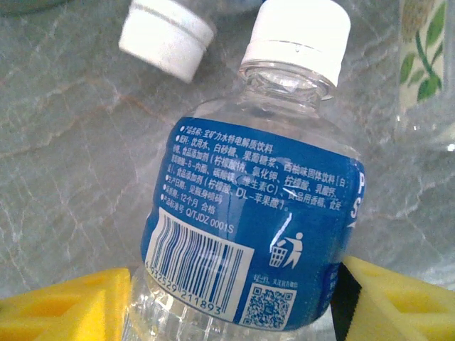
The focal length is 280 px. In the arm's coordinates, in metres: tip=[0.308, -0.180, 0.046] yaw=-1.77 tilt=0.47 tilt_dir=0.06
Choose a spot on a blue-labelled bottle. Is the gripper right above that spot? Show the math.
Blue-labelled bottle: at (258, 195)
Spot straight below the gripper: (227, 274)
Offset right in the image ≈ 0.012 m
Offset up in the image ≈ 0.028 m
Image right, in the arm's axes = (cos(yaw), sin(yaw)) = (cos(-1.77), sin(-1.77)) = (-0.198, -0.980)
Image up, in the arm's axes = (-sin(yaw), cos(yaw)) = (0.980, -0.198)
Move = offset right × image right + offset up × image up = 0.012 × (-0.198, -0.980) + 0.028 × (0.980, -0.198) = (0.025, -0.017) m
Target = tip + move = (0.308, -0.180) + (0.025, -0.017) = (0.333, -0.197) m
Length of the move = √(0.025² + (-0.017)²) = 0.030 m
Lined up (within 0.02 m)? 0.030 ≥ 0.02, so no
